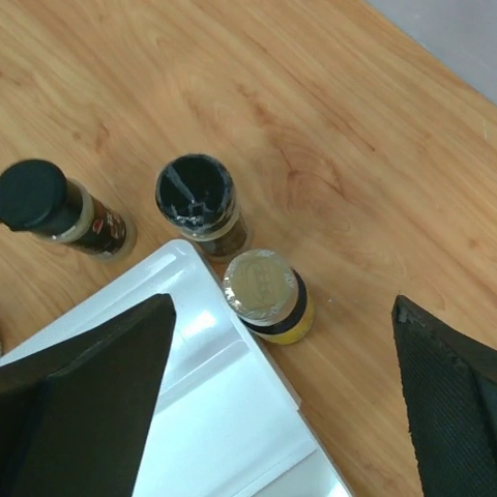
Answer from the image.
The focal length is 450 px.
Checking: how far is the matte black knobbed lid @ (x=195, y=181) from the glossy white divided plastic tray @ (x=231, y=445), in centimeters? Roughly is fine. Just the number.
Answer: 18
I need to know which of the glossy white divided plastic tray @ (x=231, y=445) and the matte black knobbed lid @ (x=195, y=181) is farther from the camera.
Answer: glossy white divided plastic tray
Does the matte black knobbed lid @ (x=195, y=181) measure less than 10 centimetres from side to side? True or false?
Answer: true
